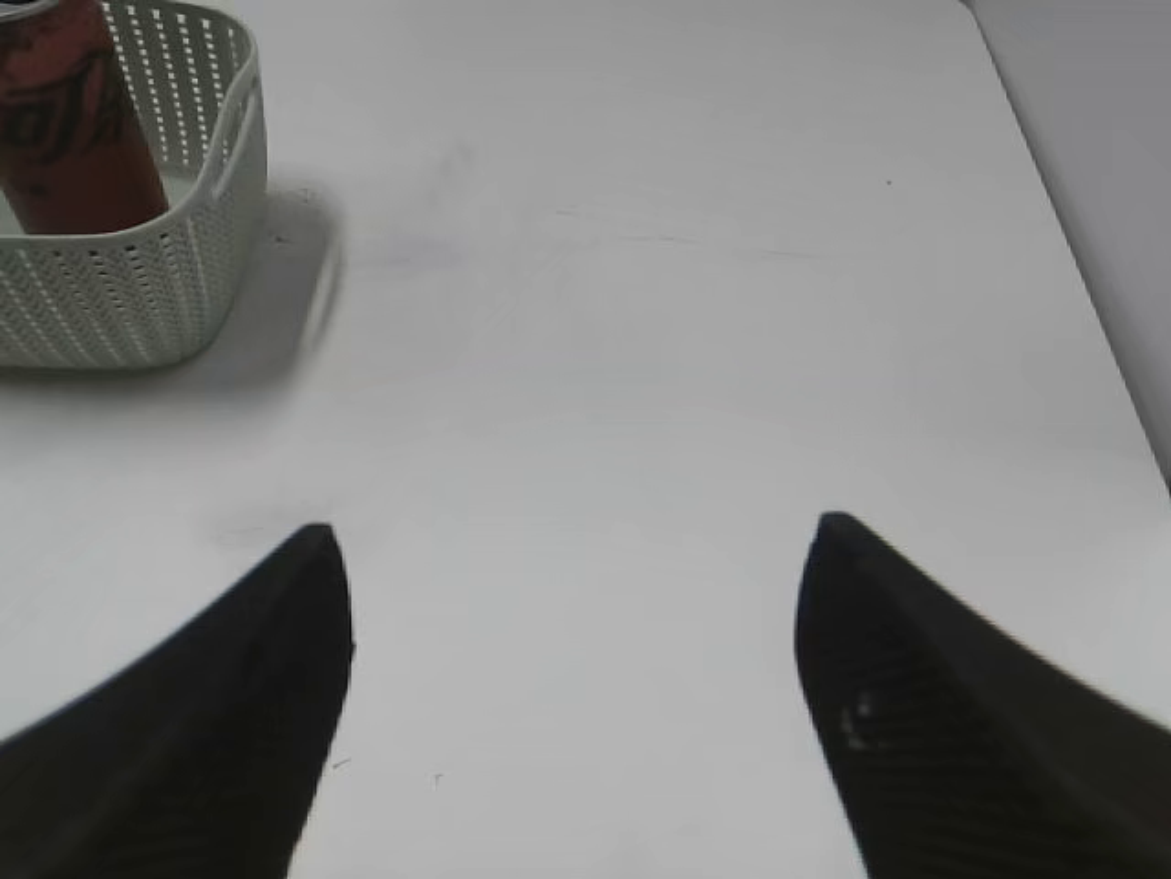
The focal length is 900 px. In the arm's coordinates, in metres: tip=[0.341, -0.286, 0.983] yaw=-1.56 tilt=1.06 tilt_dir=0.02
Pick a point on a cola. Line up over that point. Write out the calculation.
Cola: pixel (74, 129)
Going straight down, the gripper lands at: (585, 859)
Gap right in the image ≈ -0.176 m
Gap up in the image ≈ 0.222 m
Image right, in the arm's axes = (cos(yaw), sin(yaw)) = (cos(-1.56), sin(-1.56)) = (0.011, -1.000)
Image up, in the arm's axes = (-sin(yaw), cos(yaw)) = (1.000, 0.011)
Move = gap right · image right + gap up · image up = -0.176 · (0.011, -1.000) + 0.222 · (1.000, 0.011) = (0.220, 0.178) m
Target = tip + move = (0.341, -0.286) + (0.220, 0.178) = (0.561, -0.108) m
Length of the move = √(0.220² + 0.178²) = 0.283 m
Lined up to begin with (within 0.02 m)? 0.283 ≥ 0.02, so no
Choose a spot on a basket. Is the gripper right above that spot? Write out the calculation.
Basket: pixel (165, 277)
Going straight down, the gripper lands at: (585, 859)
Gap right in the image ≈ -0.149 m
Gap up in the image ≈ 0.186 m
Image right, in the arm's axes = (cos(yaw), sin(yaw)) = (cos(-1.56), sin(-1.56)) = (0.011, -1.000)
Image up, in the arm's axes = (-sin(yaw), cos(yaw)) = (1.000, 0.011)
Move = gap right · image right + gap up · image up = -0.149 · (0.011, -1.000) + 0.186 · (1.000, 0.011) = (0.184, 0.151) m
Target = tip + move = (0.341, -0.286) + (0.184, 0.151) = (0.525, -0.135) m
Length of the move = √(0.184² + 0.151²) = 0.238 m
Lined up (within 0.02 m)? 0.238 ≥ 0.02, so no
